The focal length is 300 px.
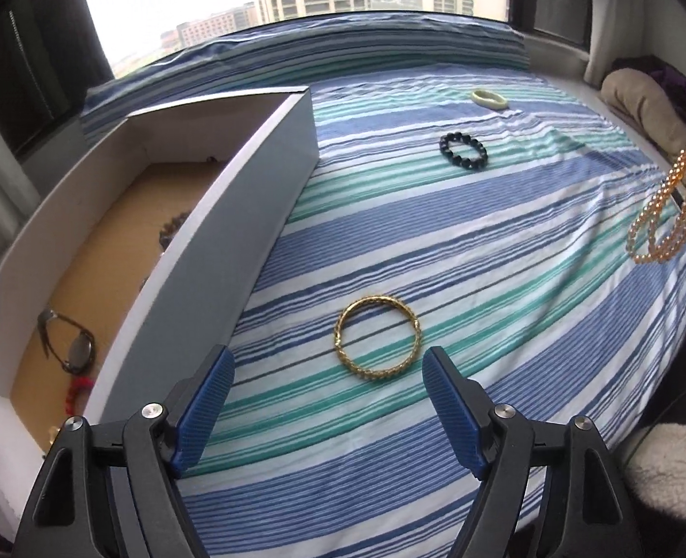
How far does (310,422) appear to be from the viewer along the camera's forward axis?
191 millimetres

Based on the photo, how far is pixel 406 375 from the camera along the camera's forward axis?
207 mm

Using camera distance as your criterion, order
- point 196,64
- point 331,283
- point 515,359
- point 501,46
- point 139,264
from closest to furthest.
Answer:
point 515,359
point 331,283
point 139,264
point 196,64
point 501,46

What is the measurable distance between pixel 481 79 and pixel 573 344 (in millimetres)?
627

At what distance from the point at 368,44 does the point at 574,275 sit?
1.994 feet

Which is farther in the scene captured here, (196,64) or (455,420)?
(196,64)

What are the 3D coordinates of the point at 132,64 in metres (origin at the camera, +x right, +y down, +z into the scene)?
(-0.518, -0.535, 0.456)

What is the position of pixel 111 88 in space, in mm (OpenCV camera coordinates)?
(-506, -419, 407)

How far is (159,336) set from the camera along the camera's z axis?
146 mm

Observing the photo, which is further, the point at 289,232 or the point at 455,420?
the point at 289,232

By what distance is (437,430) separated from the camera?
182 mm

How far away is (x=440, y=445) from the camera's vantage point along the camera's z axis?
176 millimetres

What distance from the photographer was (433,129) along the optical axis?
392 millimetres

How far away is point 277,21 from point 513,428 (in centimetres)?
84.0

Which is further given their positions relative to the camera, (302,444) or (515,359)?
(515,359)

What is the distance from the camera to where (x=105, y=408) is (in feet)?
0.343

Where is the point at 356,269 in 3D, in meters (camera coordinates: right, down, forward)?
(0.012, -0.008, 0.262)

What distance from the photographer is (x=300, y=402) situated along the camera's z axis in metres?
0.200

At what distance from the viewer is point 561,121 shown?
0.431 metres

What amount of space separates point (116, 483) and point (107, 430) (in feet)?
0.350

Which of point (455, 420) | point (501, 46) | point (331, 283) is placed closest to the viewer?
point (455, 420)

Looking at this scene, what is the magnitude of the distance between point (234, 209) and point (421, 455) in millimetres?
219

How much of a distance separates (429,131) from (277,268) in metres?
0.305
